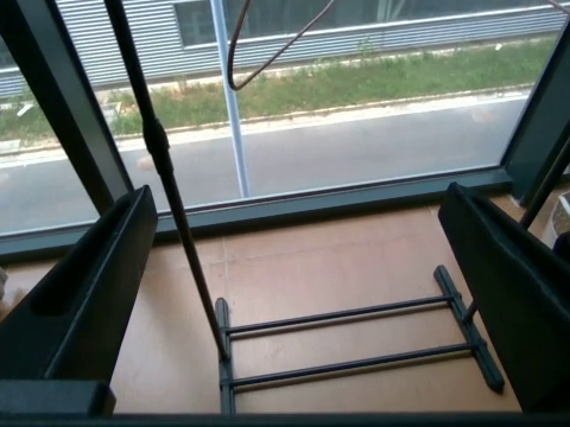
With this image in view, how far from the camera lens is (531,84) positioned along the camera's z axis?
4.773 ft

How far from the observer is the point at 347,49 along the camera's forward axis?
125.6 cm

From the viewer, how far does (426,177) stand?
1.687 meters

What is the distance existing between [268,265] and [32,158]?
954 mm

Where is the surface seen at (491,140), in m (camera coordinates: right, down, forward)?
(0.843, -0.300, 1.621)

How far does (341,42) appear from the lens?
1234mm

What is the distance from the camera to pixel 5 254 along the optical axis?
159.8 cm

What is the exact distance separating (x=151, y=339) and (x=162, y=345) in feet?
0.161

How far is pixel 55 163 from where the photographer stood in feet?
4.629

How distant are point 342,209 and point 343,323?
49.4 cm

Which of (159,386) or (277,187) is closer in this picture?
(159,386)

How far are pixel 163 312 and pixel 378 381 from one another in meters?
0.770

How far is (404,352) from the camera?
3.956 feet

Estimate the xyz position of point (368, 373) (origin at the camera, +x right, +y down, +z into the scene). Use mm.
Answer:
(249, 479, 1171)

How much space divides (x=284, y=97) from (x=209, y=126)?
292 millimetres

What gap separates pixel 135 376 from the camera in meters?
1.241

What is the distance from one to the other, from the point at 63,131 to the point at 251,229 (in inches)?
30.31

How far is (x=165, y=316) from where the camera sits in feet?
4.557

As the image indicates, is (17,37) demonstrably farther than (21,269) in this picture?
No

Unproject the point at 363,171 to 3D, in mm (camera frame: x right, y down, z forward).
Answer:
(332, -179, 1668)
